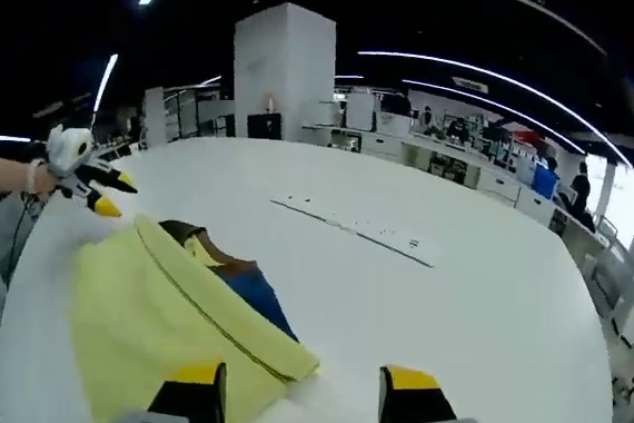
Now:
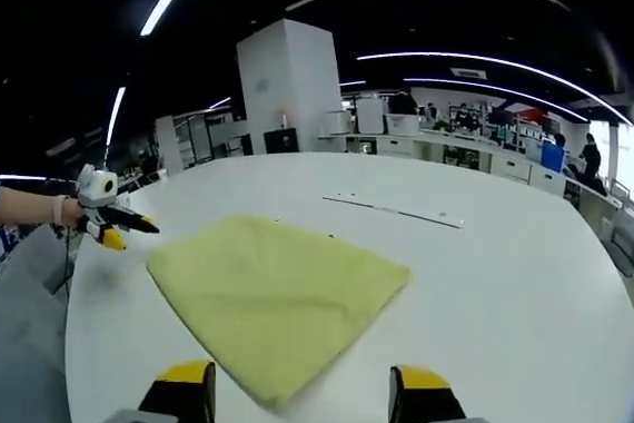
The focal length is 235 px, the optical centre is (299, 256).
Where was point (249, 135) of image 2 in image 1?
[233, 115]
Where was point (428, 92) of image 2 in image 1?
[425, 97]
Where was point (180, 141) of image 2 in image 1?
[168, 114]
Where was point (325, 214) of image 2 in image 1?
[266, 225]
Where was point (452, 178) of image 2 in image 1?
[435, 192]
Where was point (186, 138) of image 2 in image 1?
[174, 112]
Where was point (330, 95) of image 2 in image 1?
[323, 85]
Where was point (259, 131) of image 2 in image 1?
[244, 113]
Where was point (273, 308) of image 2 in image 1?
[156, 364]
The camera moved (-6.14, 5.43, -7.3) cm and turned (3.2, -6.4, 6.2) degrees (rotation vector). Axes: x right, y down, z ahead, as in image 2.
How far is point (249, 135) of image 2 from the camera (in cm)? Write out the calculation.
In image 1: (233, 115)
Lens distortion: too large to triangulate
Estimated depth ≈ 306.7 cm
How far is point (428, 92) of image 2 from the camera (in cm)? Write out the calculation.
In image 1: (425, 97)
Lens distortion: too large to triangulate
Estimated depth ≈ 426.1 cm
